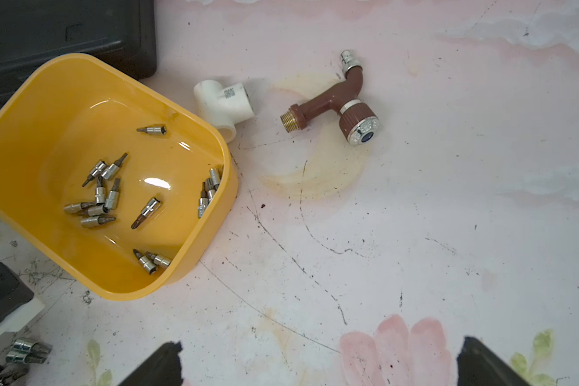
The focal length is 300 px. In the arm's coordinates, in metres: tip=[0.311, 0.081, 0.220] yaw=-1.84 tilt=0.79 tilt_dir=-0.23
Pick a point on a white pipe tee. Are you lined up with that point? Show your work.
White pipe tee: pixel (224, 105)
Spot straight below the gripper: (326, 314)
Error right in the image ≈ -0.109 m
Error up in the image ≈ 0.195 m
Image right, in the arm's axes = (cos(yaw), sin(yaw)) = (cos(-1.84), sin(-1.84)) = (-0.266, -0.964)
Image up, in the arm's axes = (-sin(yaw), cos(yaw)) = (0.964, -0.266)
Move = error right * image right + error up * image up = -0.109 * (-0.266, -0.964) + 0.195 * (0.964, -0.266) = (0.217, 0.053) m
Goal = tip + move = (0.311, 0.081) + (0.217, 0.053) = (0.528, 0.134) m
Length of the move = sqrt(0.217^2 + 0.053^2) = 0.223 m
Lined up (within 0.02 m)? 0.223 >= 0.02, so no
